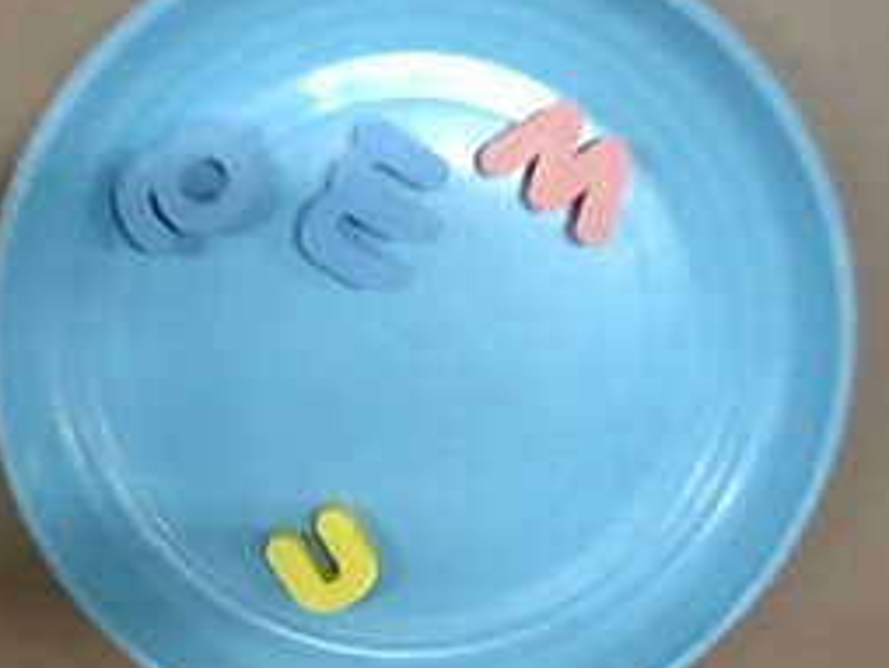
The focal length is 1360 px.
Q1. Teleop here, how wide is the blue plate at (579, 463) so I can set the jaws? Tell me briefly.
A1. I'd put it at 19.7 cm.

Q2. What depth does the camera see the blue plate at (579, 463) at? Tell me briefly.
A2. That's 33.2 cm.

